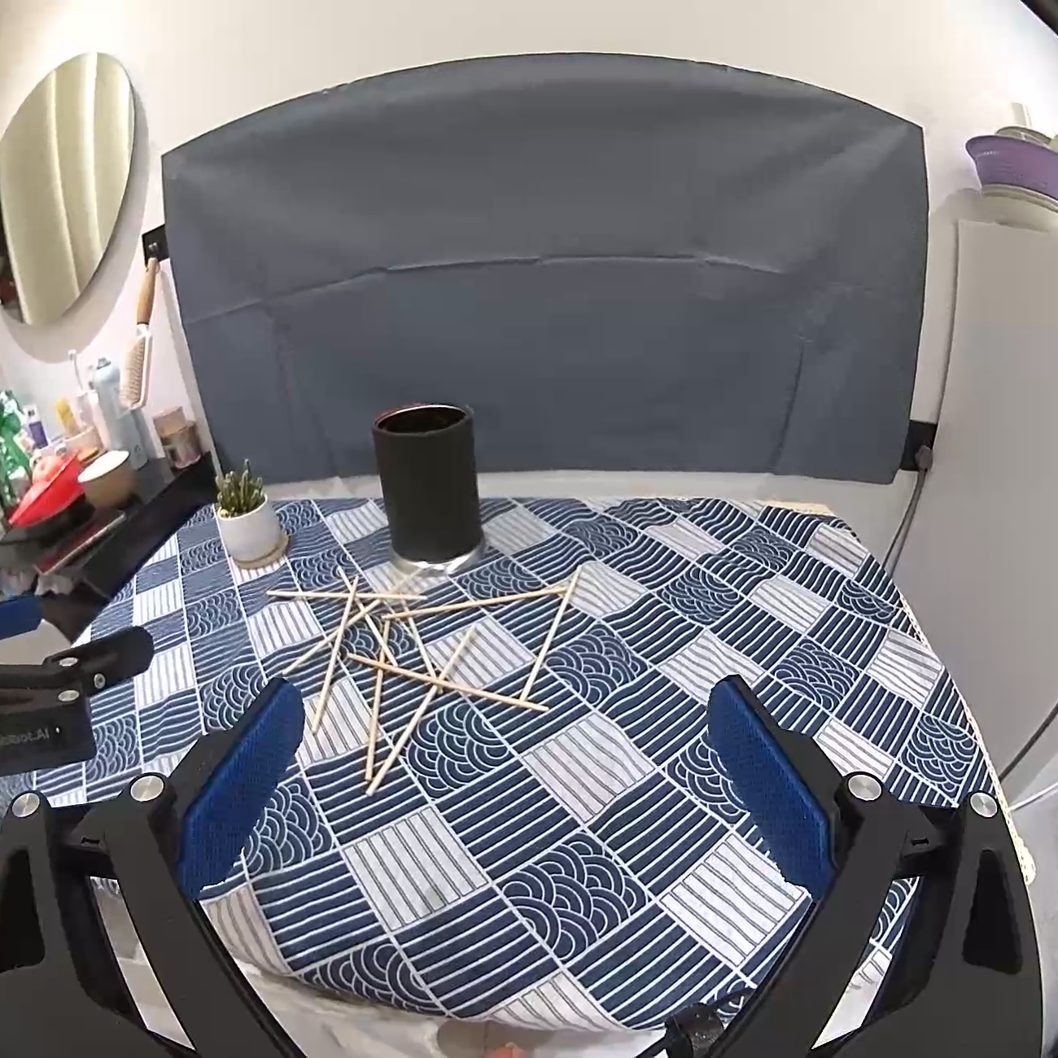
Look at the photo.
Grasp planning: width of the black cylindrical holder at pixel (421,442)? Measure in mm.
98 millimeters
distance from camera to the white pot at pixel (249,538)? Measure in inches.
22.0 inches
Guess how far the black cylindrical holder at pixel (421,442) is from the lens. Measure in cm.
47.2 centimeters
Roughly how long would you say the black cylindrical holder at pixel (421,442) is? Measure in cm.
18.3 centimeters
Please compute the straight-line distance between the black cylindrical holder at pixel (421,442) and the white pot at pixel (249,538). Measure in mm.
262 millimeters
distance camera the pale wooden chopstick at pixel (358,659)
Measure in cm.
43.2 centimeters
